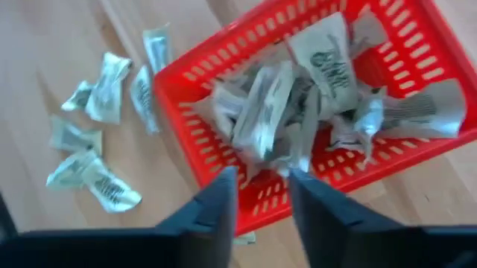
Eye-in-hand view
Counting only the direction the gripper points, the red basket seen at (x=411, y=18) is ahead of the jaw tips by 0.042 meters.
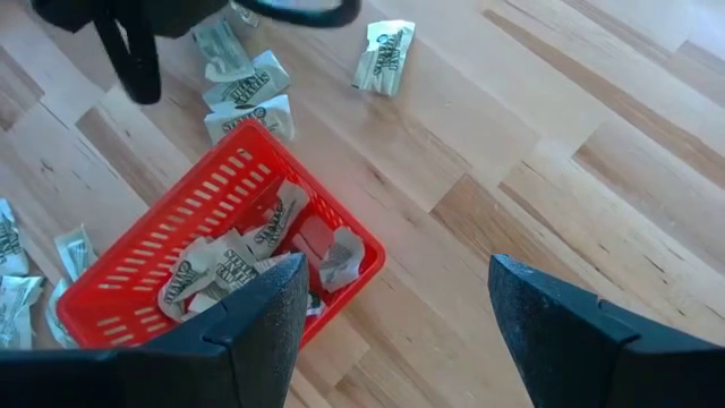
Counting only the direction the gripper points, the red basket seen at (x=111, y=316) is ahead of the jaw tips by 0.083 meters.
